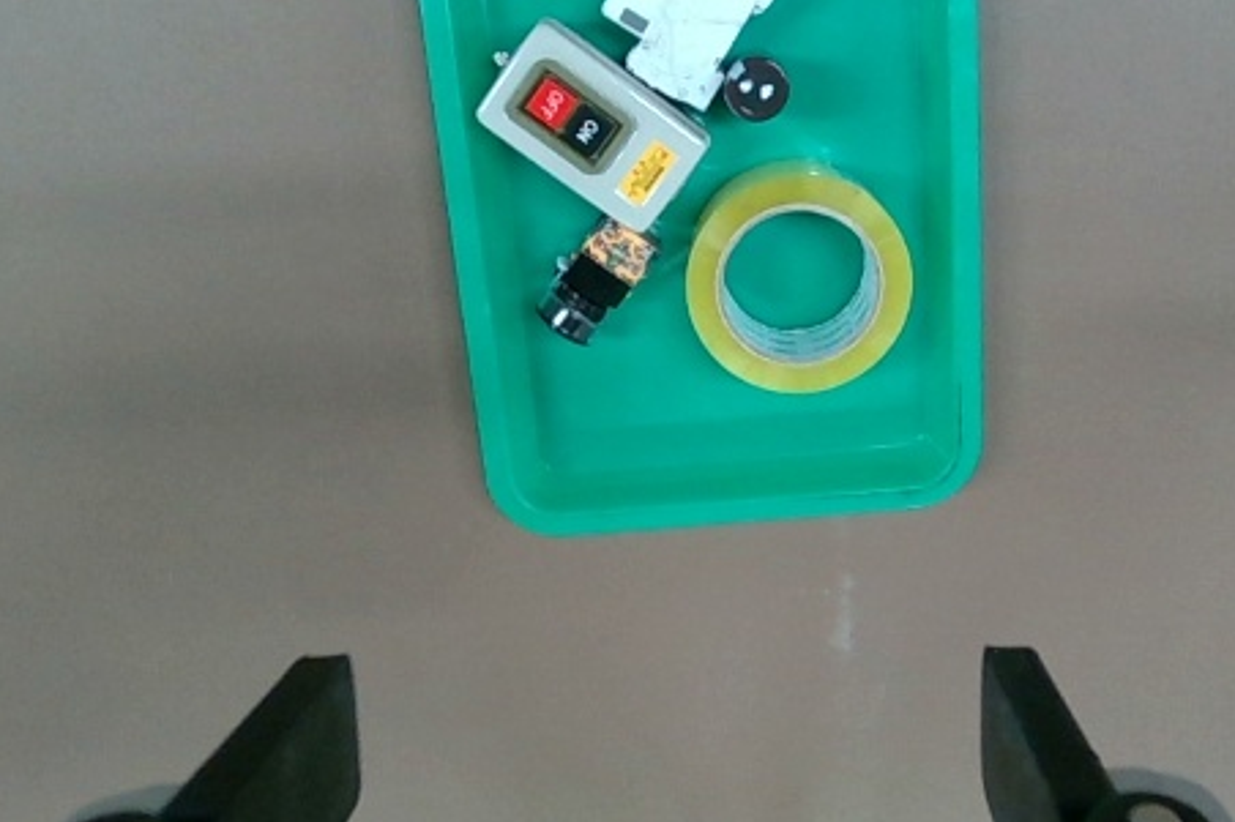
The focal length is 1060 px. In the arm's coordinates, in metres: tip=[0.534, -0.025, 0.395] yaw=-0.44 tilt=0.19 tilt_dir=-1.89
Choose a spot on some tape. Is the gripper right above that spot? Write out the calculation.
Tape: pixel (821, 356)
Spot straight below the gripper: (702, 184)
Error right in the picture ≈ 0.058 m
Error up in the picture ≈ -0.081 m
Picture right, in the arm's axes = (cos(yaw), sin(yaw)) = (cos(-0.44), sin(-0.44)) = (0.905, -0.426)
Picture up, in the arm's axes = (-sin(yaw), cos(yaw)) = (0.426, 0.905)
Move = error right * picture right + error up * picture up = 0.058 * (0.905, -0.426) + (-0.081) * (0.426, 0.905) = (0.018, -0.098) m
Target = tip + move = (0.534, -0.025) + (0.018, -0.098) = (0.552, -0.123) m
Distance to move = sqrt(0.018^2 + (-0.098)^2) = 0.100 m
Lined up (within 0.02 m)? 0.100 >= 0.02, so no
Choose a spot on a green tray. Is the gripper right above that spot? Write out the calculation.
Green tray: pixel (613, 435)
Spot straight below the gripper: (702, 184)
Error right in the picture ≈ -0.053 m
Error up in the picture ≈ -0.139 m
Picture right, in the arm's axes = (cos(yaw), sin(yaw)) = (cos(-0.44), sin(-0.44)) = (0.905, -0.426)
Picture up, in the arm's axes = (-sin(yaw), cos(yaw)) = (0.426, 0.905)
Move = error right * picture right + error up * picture up = -0.053 * (0.905, -0.426) + (-0.139) * (0.426, 0.905) = (-0.107, -0.103) m
Target = tip + move = (0.534, -0.025) + (-0.107, -0.103) = (0.427, -0.128) m
Distance to move = sqrt((-0.107)^2 + (-0.103)^2) = 0.149 m
Lined up (within 0.02 m)? 0.149 >= 0.02, so no
